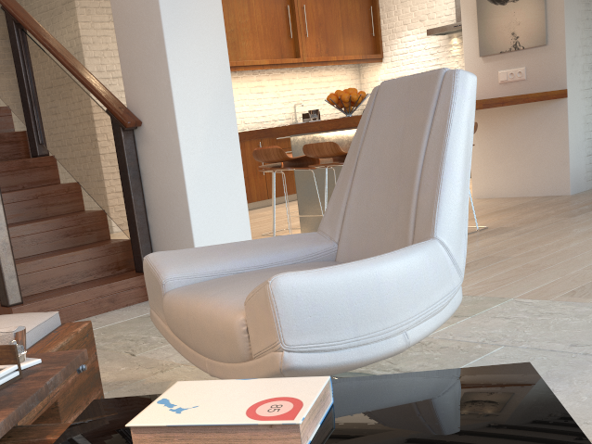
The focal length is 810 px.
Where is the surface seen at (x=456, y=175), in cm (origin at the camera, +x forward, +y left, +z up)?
(248, -48, 13)

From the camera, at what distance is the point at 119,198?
16.2 ft

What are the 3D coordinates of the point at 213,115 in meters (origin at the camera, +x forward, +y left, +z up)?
(4.73, 0.47, 0.60)

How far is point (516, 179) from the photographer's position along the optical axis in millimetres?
7844

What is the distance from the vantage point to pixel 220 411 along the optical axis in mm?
1419

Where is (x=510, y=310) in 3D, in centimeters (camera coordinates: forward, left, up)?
(356, -93, -39)

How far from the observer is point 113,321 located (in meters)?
4.31

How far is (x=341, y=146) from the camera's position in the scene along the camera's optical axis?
650 centimetres

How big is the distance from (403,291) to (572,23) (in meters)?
5.94

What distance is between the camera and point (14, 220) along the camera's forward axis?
16.3 ft

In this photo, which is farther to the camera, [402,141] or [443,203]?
[402,141]

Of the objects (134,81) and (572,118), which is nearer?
(134,81)

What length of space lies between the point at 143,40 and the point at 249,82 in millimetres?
6225

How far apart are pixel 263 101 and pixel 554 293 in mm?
7613

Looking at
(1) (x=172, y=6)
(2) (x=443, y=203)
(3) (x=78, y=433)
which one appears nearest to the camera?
(3) (x=78, y=433)

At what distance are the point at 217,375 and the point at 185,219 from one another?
2363 mm

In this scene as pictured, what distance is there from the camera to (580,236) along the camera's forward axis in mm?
5228

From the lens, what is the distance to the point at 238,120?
34.9 ft

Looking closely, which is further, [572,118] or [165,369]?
[572,118]

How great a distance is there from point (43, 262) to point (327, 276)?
2.96 metres

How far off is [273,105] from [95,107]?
6.26 meters

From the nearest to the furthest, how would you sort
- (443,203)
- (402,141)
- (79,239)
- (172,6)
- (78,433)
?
(78,433) < (443,203) < (402,141) < (172,6) < (79,239)

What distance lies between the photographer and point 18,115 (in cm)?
562
